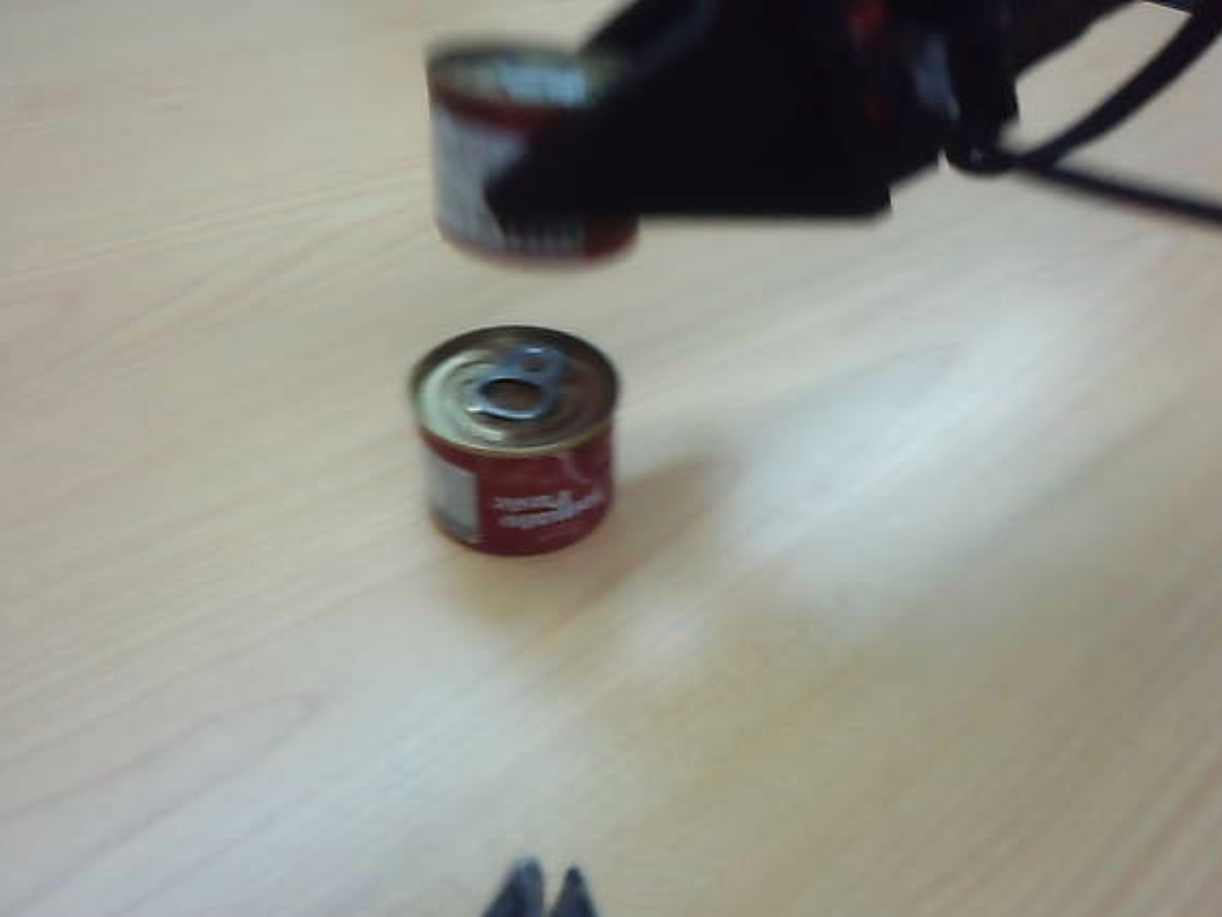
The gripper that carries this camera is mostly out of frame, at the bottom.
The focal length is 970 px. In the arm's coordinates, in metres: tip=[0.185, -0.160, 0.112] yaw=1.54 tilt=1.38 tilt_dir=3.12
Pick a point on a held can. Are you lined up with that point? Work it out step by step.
Held can: at (464, 167)
Spot straight below the gripper: below the picture
Error right in the picture ~ -0.035 m
Error up in the picture ~ 0.176 m
Picture right, in the arm's axes = (cos(yaw), sin(yaw)) = (cos(1.54), sin(1.54)) = (0.031, 1.000)
Picture up, in the arm's axes = (-sin(yaw), cos(yaw)) = (-1.000, 0.031)
Move = error right * picture right + error up * picture up = -0.035 * (0.031, 1.000) + 0.176 * (-1.000, 0.031) = (-0.177, -0.030) m
Goal = tip + move = (0.185, -0.160) + (-0.177, -0.030) = (0.008, -0.190) m
Distance to move = sqrt((-0.177)**2 + (-0.030)**2) = 0.180 m
Lined up (within 0.02 m)? 0.180 >= 0.02, so no
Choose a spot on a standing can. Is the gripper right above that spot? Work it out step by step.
Standing can: at (515, 447)
Spot straight below the gripper: below the picture
Error right in the picture ~ -0.024 m
Error up in the picture ~ 0.141 m
Picture right, in the arm's axes = (cos(yaw), sin(yaw)) = (cos(1.54), sin(1.54)) = (0.031, 1.000)
Picture up, in the arm's axes = (-sin(yaw), cos(yaw)) = (-1.000, 0.031)
Move = error right * picture right + error up * picture up = -0.024 * (0.031, 1.000) + 0.141 * (-1.000, 0.031) = (-0.142, -0.020) m
Goal = tip + move = (0.185, -0.160) + (-0.142, -0.020) = (0.043, -0.180) m
Distance to move = sqrt((-0.142)**2 + (-0.020)**2) = 0.143 m
Lined up (within 0.02 m)? 0.143 >= 0.02, so no
